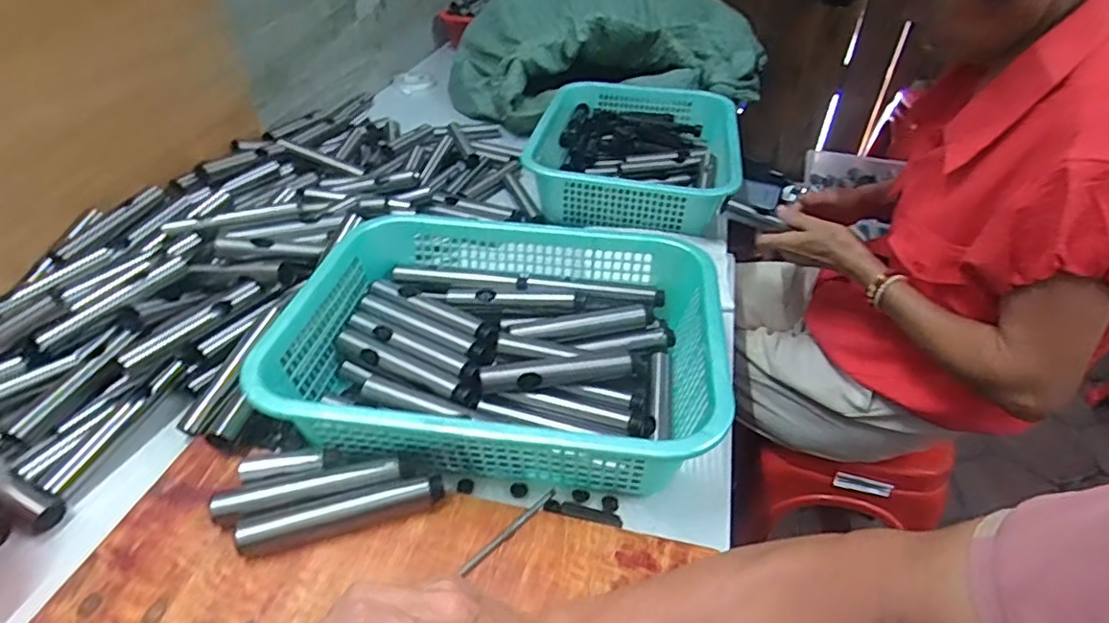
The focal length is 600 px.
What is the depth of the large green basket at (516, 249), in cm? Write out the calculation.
Opposite edges: (241, 368), (732, 415)
Real size ≈ 47.2 cm
Apparent size = √((732 - 241)² + (415 - 368)²) = 493 px
Depth = focal length × real size / apparent size = 600 × 47.2 / 493 = 57.4 cm
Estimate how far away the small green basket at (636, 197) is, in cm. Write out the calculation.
Opposite edges: (521, 153), (742, 171)
Real size ≈ 35.5 cm
Apparent size = √((742 - 521)² + (171 - 153)²) = 222 px
Depth = focal length × real size / apparent size = 600 × 35.5 / 222 = 95.9 cm
